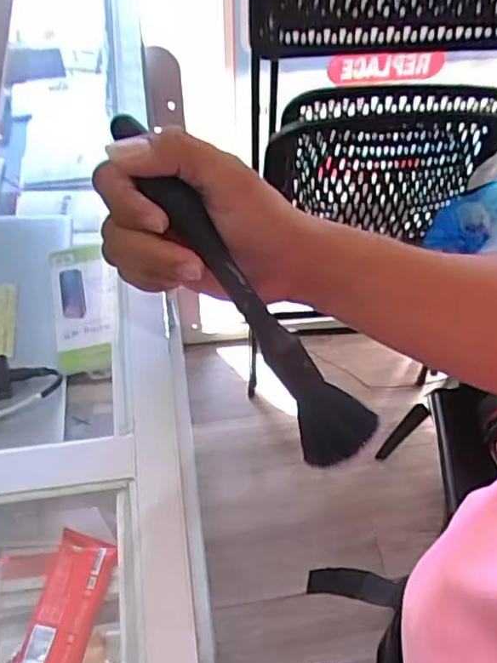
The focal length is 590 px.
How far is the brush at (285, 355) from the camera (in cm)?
31.7
